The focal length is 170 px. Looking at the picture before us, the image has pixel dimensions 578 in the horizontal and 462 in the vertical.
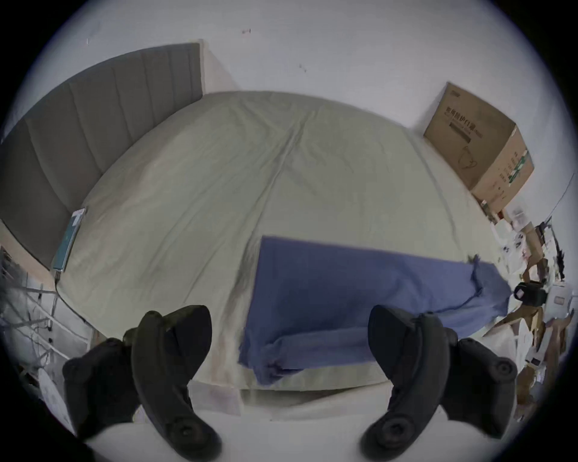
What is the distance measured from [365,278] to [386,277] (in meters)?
0.037

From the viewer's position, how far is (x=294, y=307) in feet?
0.620

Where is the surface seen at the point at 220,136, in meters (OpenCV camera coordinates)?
(-0.188, -0.261, 0.395)

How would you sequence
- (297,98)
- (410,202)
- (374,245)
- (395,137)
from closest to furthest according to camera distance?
1. (374,245)
2. (410,202)
3. (395,137)
4. (297,98)

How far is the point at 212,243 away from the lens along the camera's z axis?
0.734 feet

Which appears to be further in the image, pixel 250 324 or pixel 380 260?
pixel 380 260

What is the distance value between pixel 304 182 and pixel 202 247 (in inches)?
8.37

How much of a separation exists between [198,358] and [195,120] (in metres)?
0.671

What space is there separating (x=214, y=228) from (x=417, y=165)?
0.665 metres

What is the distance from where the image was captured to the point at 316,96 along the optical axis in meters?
0.797

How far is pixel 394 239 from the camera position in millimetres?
271

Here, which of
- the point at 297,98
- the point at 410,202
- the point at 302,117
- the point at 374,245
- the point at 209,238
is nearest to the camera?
the point at 209,238

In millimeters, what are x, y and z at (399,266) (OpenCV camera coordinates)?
(177, 56, 235)

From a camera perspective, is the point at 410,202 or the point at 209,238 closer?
the point at 209,238

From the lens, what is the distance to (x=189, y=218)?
242 mm

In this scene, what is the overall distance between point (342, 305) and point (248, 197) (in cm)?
21.7

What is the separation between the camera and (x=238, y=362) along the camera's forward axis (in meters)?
0.146

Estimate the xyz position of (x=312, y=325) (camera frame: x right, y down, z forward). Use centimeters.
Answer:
(2.6, 10.9, 17.8)

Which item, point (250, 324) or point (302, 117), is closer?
point (250, 324)

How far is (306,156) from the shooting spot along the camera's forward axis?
1.210 ft

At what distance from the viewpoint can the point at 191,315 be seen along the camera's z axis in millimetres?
68

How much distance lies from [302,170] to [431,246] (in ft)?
1.045

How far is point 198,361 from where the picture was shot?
6.2cm
